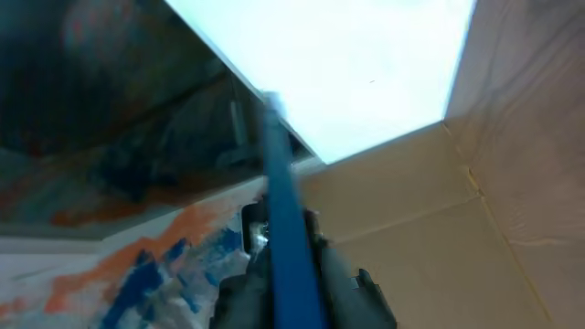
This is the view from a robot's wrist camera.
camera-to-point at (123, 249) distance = 86.0 centimetres
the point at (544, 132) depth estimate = 39.1 centimetres
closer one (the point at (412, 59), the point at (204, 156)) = The point at (412, 59)
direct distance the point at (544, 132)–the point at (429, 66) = 22.9 centimetres
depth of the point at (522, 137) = 44.9 centimetres
